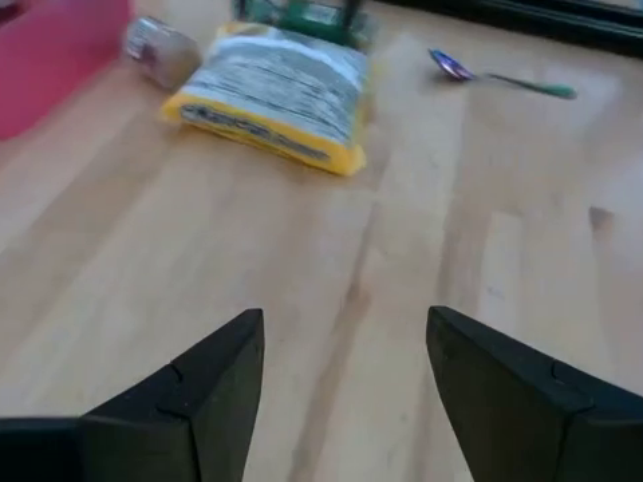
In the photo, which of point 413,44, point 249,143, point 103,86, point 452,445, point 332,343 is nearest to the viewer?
point 452,445

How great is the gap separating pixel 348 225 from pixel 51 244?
0.173 m

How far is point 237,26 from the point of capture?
34.7 centimetres

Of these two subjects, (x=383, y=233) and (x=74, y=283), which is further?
(x=383, y=233)

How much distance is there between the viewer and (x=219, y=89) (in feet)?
0.935

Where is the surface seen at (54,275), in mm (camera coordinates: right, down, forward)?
(-143, 18, 225)

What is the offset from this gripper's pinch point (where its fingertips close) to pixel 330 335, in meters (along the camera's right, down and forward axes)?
(-0.001, 0.028, 0.112)

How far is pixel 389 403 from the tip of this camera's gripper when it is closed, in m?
0.112

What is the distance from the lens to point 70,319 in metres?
0.211

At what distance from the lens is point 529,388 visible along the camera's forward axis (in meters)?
0.067

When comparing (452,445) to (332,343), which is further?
(332,343)

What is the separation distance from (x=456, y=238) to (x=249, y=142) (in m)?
0.152

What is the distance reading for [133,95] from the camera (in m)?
0.330

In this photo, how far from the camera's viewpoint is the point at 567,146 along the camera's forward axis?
34.7cm

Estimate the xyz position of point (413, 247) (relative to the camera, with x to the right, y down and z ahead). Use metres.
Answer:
(0.055, 0.004, 0.265)

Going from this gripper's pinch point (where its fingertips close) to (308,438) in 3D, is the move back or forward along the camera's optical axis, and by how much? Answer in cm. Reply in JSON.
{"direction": "forward", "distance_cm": 7.9}

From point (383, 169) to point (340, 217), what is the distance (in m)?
0.058

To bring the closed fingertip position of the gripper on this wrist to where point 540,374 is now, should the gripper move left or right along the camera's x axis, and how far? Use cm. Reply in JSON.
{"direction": "right", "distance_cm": 3.0}

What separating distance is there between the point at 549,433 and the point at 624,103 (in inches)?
17.19

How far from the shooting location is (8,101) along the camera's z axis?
270 mm

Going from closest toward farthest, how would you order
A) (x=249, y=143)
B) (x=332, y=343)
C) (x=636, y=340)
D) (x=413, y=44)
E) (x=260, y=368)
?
(x=260, y=368), (x=332, y=343), (x=636, y=340), (x=249, y=143), (x=413, y=44)

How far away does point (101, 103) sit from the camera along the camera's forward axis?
320 millimetres

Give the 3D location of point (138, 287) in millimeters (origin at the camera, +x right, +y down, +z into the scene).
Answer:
(-97, 25, 226)

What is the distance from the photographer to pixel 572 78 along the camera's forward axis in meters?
0.417

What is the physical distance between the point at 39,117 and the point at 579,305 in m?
0.374

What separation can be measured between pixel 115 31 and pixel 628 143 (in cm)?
42.8

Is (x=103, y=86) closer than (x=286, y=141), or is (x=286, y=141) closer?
(x=286, y=141)
